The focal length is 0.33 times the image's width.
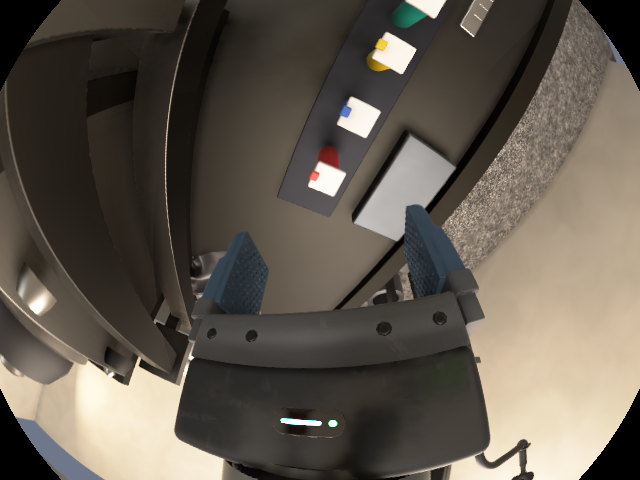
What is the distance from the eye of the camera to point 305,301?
523mm

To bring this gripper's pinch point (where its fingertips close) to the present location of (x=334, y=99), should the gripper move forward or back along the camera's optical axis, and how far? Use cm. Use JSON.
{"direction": "forward", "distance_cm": 8.7}

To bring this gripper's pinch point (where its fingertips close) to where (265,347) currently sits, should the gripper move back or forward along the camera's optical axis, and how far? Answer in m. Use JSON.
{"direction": "back", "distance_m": 0.071}

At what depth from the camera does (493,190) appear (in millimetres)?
986

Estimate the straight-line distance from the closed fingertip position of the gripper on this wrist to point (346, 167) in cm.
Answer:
18.1

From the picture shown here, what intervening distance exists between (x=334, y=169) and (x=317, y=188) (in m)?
0.027

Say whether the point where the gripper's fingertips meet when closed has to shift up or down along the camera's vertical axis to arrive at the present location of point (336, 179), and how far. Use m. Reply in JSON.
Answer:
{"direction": "up", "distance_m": 0.061}

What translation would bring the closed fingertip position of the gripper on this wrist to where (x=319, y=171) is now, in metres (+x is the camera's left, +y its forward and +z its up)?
(0.006, 0.069, 0.068)

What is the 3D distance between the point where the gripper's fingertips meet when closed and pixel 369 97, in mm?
199

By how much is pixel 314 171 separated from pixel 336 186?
0.028 metres

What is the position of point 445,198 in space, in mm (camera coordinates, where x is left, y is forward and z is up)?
(-193, 284, 64)

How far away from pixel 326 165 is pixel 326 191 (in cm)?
2.9

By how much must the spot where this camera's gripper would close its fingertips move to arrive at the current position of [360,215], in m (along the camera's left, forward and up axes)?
(-0.055, 0.179, 0.038)

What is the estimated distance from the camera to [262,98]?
0.227 m

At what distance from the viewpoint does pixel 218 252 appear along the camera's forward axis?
42.2 centimetres

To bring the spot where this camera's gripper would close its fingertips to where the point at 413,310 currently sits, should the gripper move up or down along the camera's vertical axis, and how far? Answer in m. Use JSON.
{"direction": "down", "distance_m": 0.021}

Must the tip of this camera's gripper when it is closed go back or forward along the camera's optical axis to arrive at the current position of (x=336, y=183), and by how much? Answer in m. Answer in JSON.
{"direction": "forward", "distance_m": 0.077}

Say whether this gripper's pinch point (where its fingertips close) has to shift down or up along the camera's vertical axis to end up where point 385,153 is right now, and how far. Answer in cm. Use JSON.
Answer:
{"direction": "up", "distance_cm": 12.1}

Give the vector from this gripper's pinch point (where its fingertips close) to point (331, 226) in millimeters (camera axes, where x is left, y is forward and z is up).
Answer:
(-14, 229, 24)

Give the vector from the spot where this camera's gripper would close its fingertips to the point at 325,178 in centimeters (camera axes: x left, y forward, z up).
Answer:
(0.0, 7.4, 6.2)
